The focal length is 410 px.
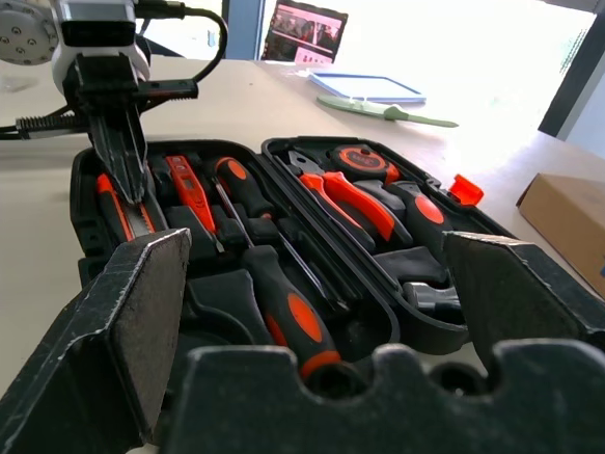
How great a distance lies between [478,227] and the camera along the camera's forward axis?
1.081ft

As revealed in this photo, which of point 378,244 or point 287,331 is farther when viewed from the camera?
point 378,244

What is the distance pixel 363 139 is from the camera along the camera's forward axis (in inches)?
17.05

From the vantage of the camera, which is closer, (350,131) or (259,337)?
(259,337)

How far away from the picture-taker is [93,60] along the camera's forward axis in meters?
0.252

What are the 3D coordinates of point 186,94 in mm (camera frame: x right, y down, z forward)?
(-87, -99, 302)

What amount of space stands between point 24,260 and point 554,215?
43.7 cm

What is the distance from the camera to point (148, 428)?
0.217 ft

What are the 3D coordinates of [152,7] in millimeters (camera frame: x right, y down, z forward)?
(-100, -145, 268)

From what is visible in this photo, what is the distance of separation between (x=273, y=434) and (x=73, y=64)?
0.929ft

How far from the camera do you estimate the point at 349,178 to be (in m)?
0.372

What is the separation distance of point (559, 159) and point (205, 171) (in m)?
0.567

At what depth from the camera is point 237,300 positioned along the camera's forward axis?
212 millimetres

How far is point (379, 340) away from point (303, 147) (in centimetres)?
22.2

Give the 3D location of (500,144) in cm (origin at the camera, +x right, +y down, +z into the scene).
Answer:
(30.2, -12.6, 63.3)

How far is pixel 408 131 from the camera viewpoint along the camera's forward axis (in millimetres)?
602

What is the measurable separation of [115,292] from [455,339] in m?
0.206

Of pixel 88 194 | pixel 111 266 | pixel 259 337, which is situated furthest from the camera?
pixel 88 194

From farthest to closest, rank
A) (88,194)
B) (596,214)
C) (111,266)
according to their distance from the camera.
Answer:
(596,214) → (88,194) → (111,266)

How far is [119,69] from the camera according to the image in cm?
25.7

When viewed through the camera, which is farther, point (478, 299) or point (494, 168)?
point (494, 168)

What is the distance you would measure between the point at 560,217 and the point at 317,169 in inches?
9.14

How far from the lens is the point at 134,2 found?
0.243 m
